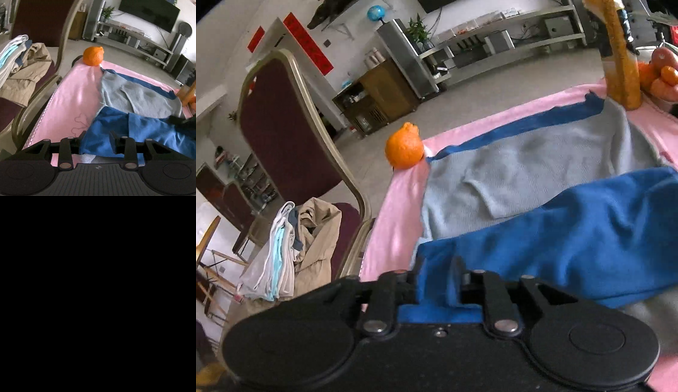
Distance from pixel [456, 88] to the blue fabric at pixel [573, 234] (millimeters)?
~2179 millimeters

Check whether the distance from the camera to the blue fabric at pixel [573, 234] is below 110 millimeters.
no

What's the depth of pixel [456, 88] in this frame (millimeters)?
~2003 millimeters

Pixel [542, 220] and pixel [334, 123]: distance (millimeters)?
~3959 millimeters

Checking: how far is pixel [334, 123] from my camera right now (millimeters)?
~3342 millimeters

nearer the camera? pixel [505, 269] or pixel [394, 209]
pixel [505, 269]

depth from camera for pixel [542, 220]
Use millimeters.
~226 millimeters

please estimate depth for pixel [335, 257]
Use millimeters.
~393 millimeters

